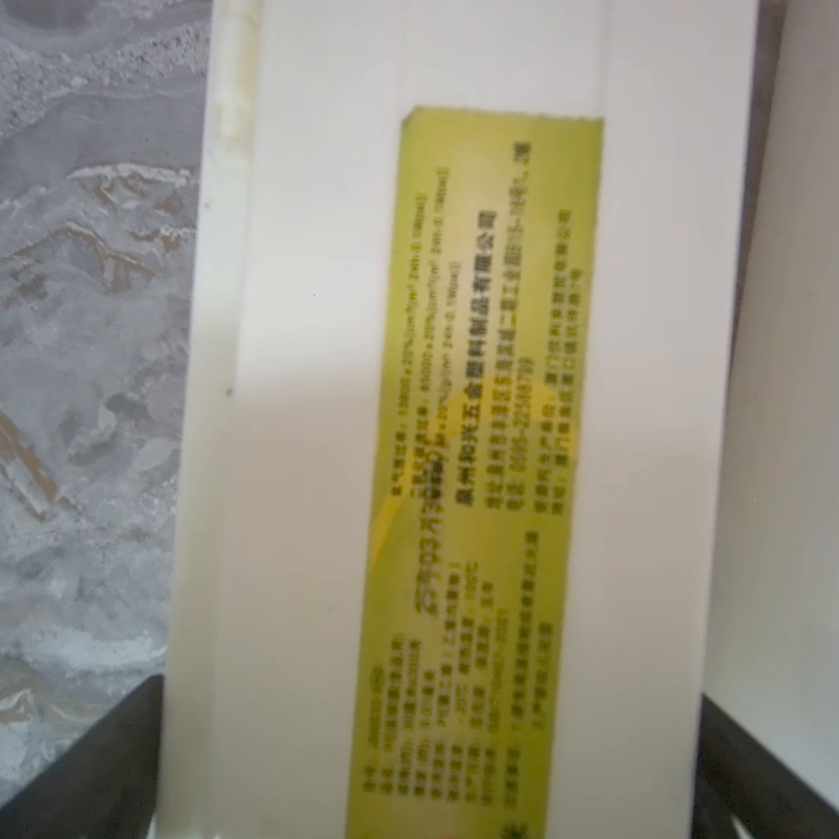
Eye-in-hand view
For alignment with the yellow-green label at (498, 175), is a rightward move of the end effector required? Yes
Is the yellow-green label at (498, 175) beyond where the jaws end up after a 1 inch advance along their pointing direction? No
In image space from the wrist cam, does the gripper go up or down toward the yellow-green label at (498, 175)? Up
